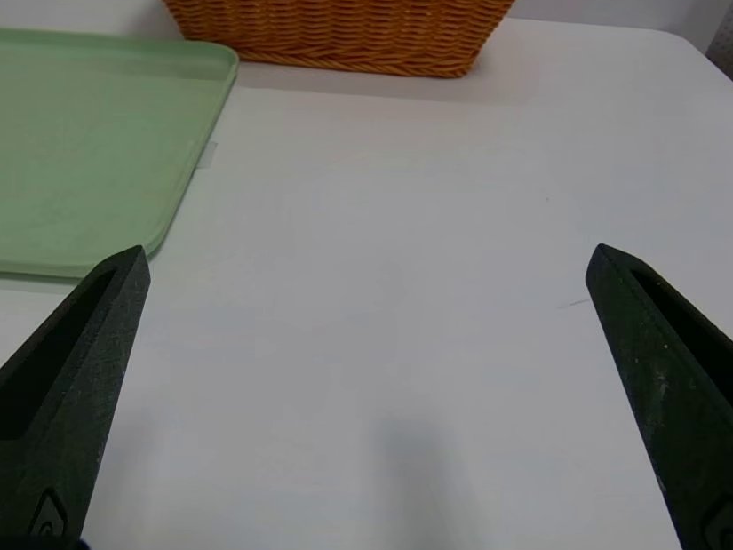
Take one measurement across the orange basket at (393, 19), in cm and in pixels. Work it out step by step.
Real span ~ 23.7 cm
Opposite edges: (176, 21), (499, 21)
Span in pixels = 499 - 176 = 323 px
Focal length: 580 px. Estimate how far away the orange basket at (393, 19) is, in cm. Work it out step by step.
Depth = focal length * real span / span in pixels = 580 * 23.7 / 323 = 42.6 cm
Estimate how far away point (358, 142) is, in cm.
36.9
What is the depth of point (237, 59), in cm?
43.2
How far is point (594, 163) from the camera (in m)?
0.365
